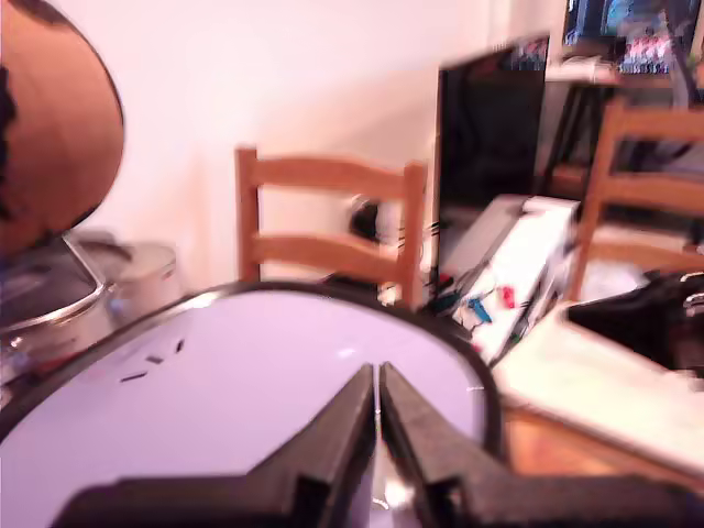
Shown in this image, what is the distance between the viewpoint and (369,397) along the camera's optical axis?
11.0cm

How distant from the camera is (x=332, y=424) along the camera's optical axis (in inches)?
3.81

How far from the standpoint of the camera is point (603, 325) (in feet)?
1.386

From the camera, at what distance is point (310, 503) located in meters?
0.063

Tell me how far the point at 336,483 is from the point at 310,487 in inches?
0.58

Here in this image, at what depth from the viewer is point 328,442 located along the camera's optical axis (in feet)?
0.293

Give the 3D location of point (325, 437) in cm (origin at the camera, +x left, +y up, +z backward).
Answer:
(0.6, -3.2, -9.2)

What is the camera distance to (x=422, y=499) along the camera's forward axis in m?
0.077

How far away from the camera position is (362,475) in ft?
0.338

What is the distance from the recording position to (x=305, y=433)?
93mm

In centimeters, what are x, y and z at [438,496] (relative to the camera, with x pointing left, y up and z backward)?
(-1.1, -3.2, -6.8)

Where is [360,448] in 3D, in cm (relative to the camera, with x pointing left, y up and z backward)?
(-0.1, -3.7, -9.9)

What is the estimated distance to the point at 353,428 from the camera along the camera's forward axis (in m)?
0.095
